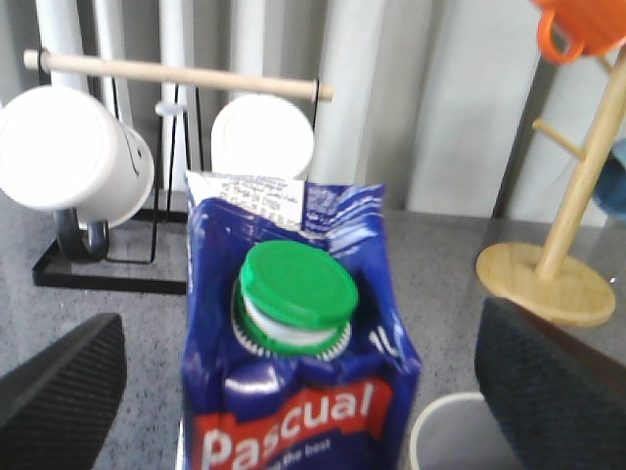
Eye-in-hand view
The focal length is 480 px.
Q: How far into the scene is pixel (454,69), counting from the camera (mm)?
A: 527
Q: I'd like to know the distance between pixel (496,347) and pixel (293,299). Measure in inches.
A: 1.6
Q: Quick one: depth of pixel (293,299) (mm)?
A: 102
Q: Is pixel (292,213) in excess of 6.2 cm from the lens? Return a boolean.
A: true
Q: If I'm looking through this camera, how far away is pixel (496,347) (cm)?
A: 9.3
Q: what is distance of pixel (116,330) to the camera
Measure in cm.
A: 9.3
